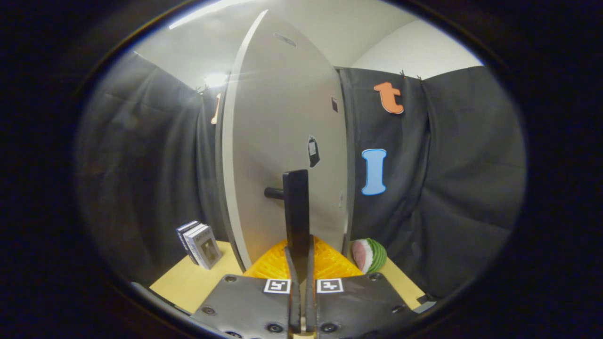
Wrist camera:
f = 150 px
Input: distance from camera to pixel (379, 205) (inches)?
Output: 33.9 in
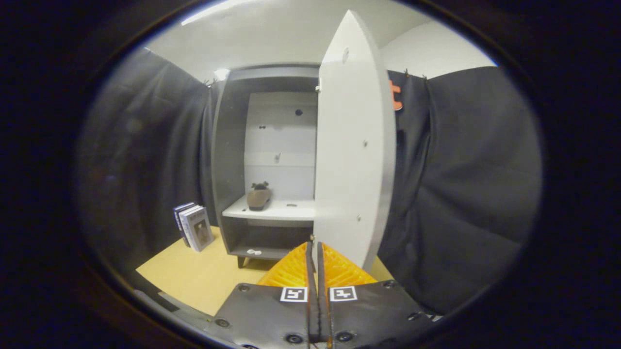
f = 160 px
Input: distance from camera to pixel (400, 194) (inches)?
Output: 35.2 in
